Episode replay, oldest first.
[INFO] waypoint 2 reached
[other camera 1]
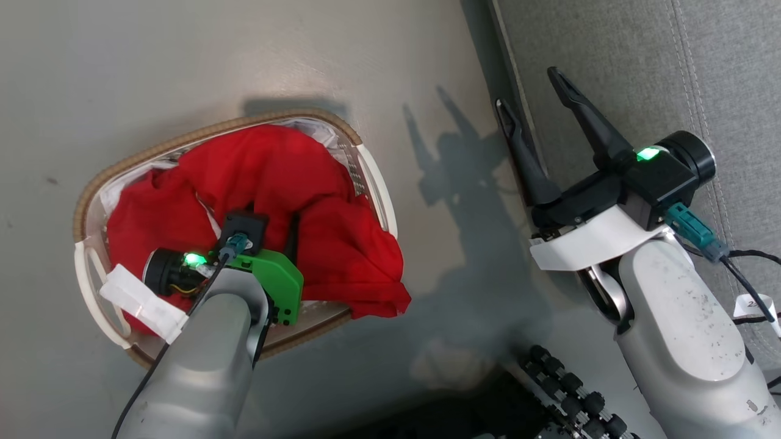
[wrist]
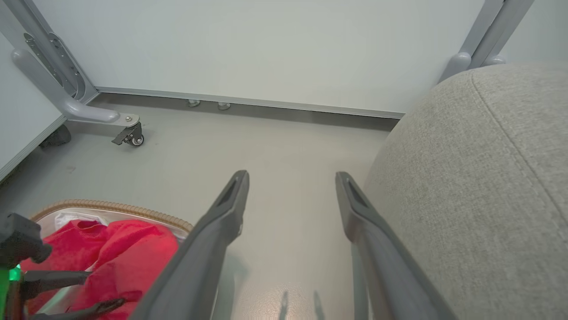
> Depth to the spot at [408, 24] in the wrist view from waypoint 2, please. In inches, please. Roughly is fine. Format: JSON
{"result_in": 16}
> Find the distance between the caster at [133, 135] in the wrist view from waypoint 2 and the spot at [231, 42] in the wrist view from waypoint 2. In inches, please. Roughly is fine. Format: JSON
{"result_in": 14}
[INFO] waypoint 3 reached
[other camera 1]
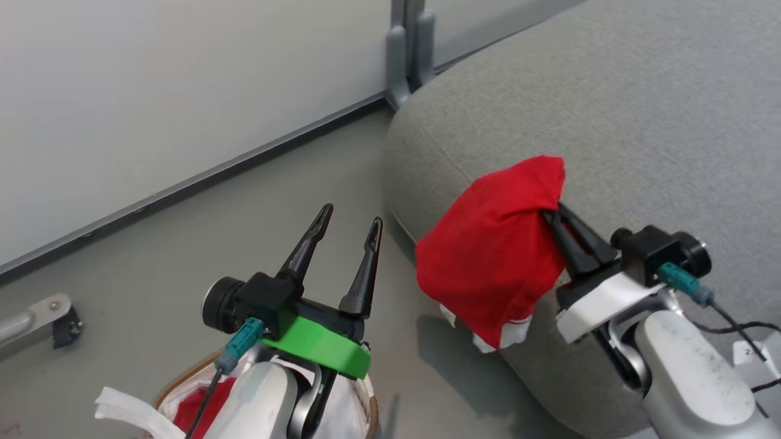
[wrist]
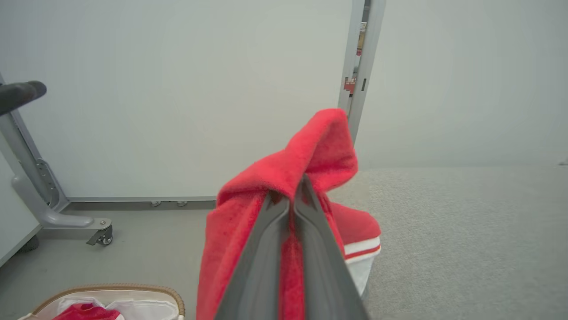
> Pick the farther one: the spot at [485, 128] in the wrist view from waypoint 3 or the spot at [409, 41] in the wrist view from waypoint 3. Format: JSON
{"result": "spot at [485, 128] in the wrist view from waypoint 3"}
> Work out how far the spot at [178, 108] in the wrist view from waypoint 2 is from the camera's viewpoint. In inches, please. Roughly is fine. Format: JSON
{"result_in": 27}
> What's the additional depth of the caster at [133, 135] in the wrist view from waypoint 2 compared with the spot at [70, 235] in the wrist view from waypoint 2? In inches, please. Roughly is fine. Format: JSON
{"result_in": 10}
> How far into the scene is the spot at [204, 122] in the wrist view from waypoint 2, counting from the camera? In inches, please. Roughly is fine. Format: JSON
{"result_in": 26}
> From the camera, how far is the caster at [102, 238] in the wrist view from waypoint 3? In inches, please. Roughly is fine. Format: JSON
{"result_in": 26}
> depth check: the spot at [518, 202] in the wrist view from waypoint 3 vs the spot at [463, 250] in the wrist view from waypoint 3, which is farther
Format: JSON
{"result": "spot at [518, 202] in the wrist view from waypoint 3"}
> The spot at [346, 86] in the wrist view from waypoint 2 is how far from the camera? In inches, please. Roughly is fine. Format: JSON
{"result_in": 20}
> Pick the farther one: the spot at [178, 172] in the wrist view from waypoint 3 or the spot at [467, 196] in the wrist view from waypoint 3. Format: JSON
{"result": "spot at [178, 172] in the wrist view from waypoint 3"}
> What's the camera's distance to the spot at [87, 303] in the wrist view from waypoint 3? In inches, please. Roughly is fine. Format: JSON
{"result_in": 16}
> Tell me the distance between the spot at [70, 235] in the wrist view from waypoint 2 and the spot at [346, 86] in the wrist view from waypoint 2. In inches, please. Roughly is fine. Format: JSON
{"result_in": 23}
